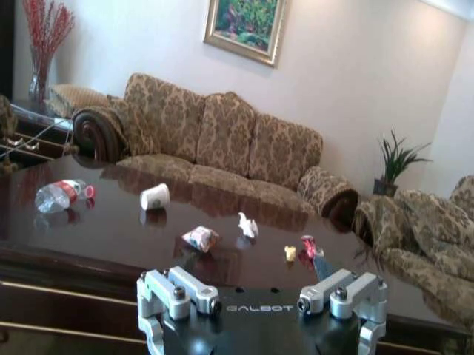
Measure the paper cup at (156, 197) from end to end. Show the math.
True span ≈ 11.5 cm
Opposite edges: (140, 203), (168, 193)
Span in pixels = √((168 - 140)² + (203 - 193)²) = 30 px
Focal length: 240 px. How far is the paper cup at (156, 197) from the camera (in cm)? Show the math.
Depth = focal length × true span / span in pixels = 240 × 11.5 / 30 = 92.0 cm
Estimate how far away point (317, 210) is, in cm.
201.7
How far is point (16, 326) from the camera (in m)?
0.66
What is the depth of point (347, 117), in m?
2.89
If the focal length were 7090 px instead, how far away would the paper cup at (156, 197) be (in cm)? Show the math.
Depth = focal length × true span / span in pixels = 7090 × 11.5 / 30 = 2717.8 cm
